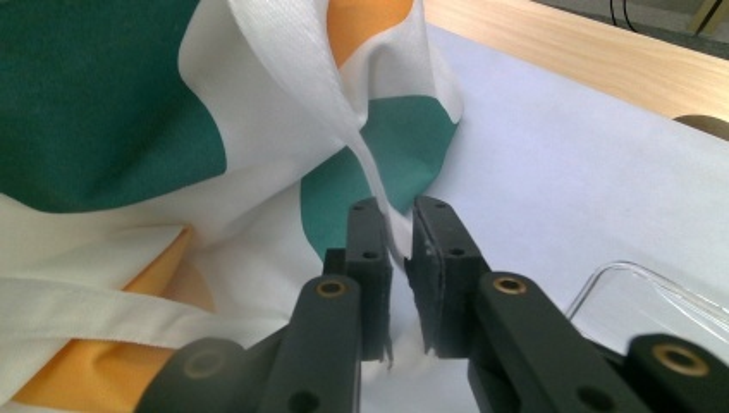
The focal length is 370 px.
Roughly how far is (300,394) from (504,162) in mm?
231

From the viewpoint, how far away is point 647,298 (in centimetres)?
19.2

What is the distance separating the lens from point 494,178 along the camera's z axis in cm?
24.3

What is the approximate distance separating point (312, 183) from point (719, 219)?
0.231 metres

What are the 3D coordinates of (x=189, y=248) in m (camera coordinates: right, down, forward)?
(-0.104, 0.025, 0.222)

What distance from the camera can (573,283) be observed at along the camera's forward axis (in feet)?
0.662

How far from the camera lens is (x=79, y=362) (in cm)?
16.5

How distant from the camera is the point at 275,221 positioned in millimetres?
226

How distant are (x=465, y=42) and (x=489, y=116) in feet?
0.291

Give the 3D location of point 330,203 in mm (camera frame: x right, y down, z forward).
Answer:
(-19, -2, 224)

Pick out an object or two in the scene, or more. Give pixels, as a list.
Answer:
- bag (344, 112)

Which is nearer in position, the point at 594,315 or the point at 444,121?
the point at 594,315

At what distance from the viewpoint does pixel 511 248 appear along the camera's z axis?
217 mm

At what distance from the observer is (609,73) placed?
0.298 meters

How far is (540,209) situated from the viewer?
22.7cm

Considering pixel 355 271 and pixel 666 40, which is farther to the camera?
pixel 666 40

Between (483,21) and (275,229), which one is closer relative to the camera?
(275,229)
